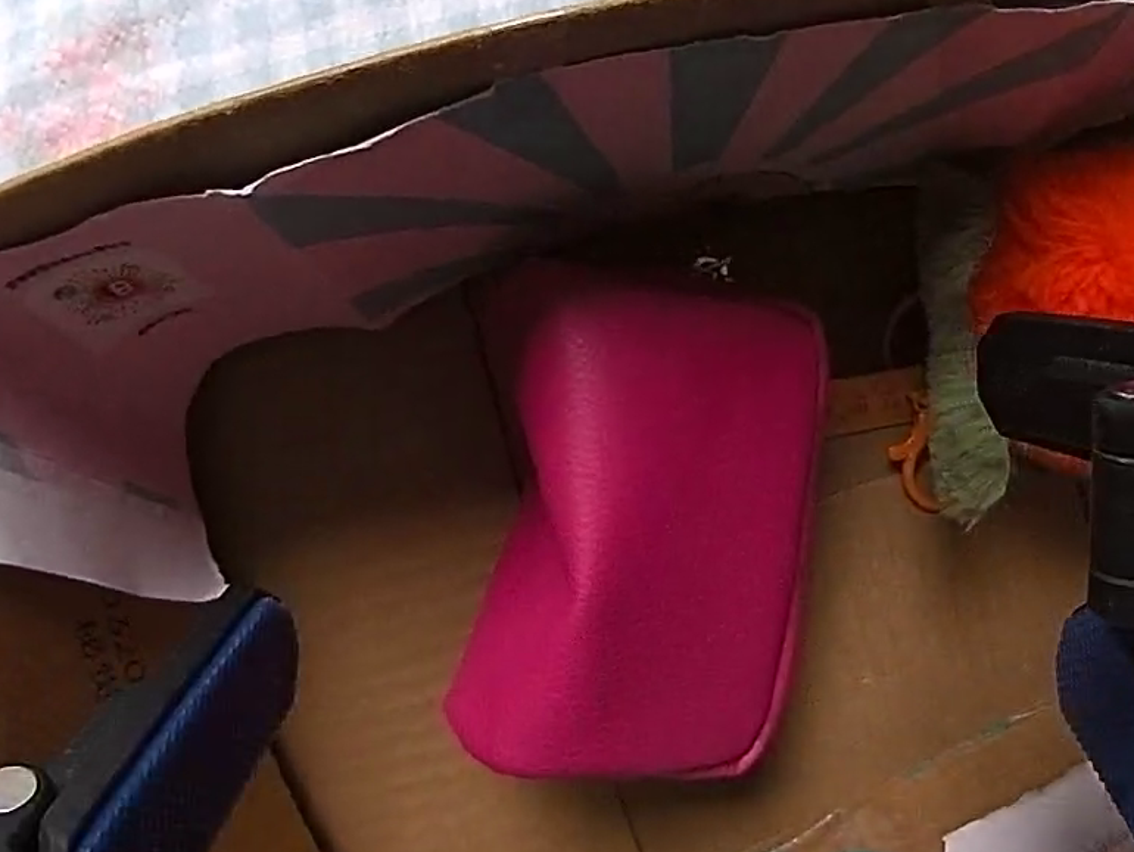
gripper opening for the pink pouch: 5.5 cm
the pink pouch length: 9.4 cm
